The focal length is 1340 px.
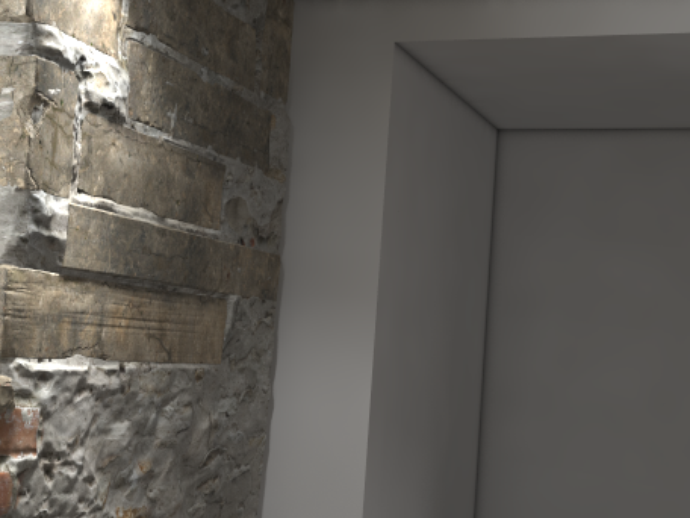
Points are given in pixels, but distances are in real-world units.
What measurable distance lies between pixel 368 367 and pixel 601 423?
1.44 meters

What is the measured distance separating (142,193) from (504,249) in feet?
7.39

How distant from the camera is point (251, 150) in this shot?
3.47 metres

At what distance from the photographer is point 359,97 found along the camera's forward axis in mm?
3682

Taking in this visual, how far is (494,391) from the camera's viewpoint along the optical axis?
488cm

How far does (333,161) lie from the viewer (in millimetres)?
3689

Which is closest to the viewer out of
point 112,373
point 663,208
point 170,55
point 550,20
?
point 112,373

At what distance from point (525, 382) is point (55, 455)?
2566mm

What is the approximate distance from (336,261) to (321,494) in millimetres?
629

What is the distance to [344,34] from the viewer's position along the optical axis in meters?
3.71

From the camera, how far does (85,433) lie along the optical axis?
106 inches

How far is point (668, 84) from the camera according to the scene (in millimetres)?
4035

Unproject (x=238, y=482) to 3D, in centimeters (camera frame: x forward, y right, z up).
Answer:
(347, -28, -58)

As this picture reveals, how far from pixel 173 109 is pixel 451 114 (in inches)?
58.1

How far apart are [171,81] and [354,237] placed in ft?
2.74

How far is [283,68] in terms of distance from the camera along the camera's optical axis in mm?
3656

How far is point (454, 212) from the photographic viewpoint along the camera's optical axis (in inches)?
173

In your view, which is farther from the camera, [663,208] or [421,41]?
[663,208]

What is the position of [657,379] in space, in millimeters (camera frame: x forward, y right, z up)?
(4704, 1078, -415)

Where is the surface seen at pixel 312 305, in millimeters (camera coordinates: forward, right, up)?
(3673, -90, -126)

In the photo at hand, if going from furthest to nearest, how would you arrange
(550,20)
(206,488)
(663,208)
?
1. (663,208)
2. (550,20)
3. (206,488)

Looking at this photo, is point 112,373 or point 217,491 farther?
point 217,491

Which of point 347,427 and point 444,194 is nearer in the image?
point 347,427
